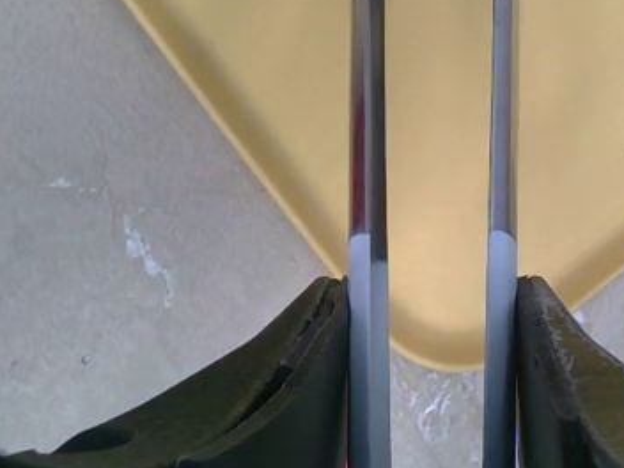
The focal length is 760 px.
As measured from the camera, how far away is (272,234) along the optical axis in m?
0.243

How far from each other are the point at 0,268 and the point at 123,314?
36mm

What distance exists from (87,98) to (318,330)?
146 mm

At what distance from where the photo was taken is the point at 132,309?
9.68 inches

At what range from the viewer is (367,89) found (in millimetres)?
144

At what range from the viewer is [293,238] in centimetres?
24.4

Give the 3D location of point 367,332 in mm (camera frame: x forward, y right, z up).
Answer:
(130, 10, -16)

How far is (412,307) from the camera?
0.812 feet

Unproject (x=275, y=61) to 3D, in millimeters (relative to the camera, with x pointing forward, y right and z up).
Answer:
(233, -10, 52)

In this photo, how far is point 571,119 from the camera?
0.238 metres

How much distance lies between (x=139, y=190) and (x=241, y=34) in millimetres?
55

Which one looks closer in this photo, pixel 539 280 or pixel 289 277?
pixel 539 280

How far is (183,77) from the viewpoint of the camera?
0.221 meters

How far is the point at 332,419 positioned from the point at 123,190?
0.452 feet

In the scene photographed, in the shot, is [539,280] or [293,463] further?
[539,280]

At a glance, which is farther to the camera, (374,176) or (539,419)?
(374,176)

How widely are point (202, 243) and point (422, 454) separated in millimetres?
100

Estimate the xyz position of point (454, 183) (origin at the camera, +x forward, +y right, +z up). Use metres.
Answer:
(0.241, 0.046, 0.016)

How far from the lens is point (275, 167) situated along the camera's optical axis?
0.778 ft

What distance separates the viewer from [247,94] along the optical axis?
0.767 feet

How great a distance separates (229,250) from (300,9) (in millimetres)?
76

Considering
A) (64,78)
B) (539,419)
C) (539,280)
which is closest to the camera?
(539,419)

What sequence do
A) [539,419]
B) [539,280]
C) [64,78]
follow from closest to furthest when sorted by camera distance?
1. [539,419]
2. [539,280]
3. [64,78]
